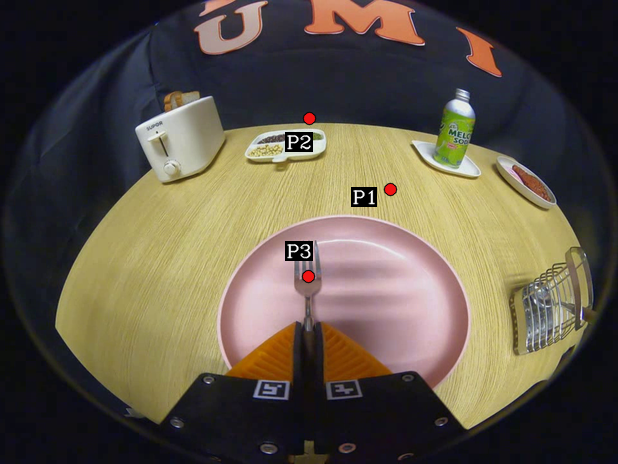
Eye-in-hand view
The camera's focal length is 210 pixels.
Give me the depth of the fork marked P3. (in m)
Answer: 0.187 m
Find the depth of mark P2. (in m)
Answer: 0.626 m
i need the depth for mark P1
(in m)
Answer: 0.294 m
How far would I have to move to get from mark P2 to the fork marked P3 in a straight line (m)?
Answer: 0.658 m
